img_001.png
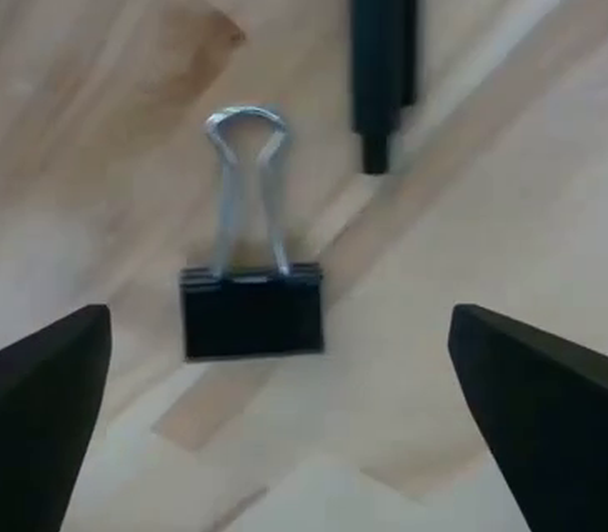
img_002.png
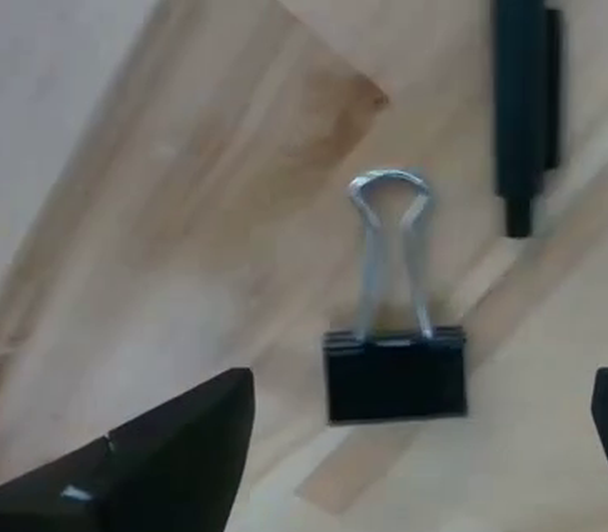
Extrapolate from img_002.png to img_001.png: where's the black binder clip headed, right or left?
left
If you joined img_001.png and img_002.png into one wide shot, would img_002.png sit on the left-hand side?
yes
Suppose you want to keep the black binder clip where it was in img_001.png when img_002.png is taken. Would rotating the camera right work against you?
no
